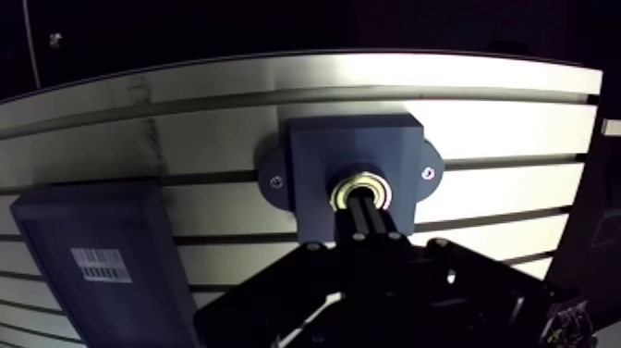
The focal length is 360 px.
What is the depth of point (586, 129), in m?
0.210
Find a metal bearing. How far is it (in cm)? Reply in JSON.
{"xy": [349, 182], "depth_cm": 19.2}
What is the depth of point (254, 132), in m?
0.214
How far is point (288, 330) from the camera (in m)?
0.117
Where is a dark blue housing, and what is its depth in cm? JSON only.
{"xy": [351, 148], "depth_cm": 19.2}
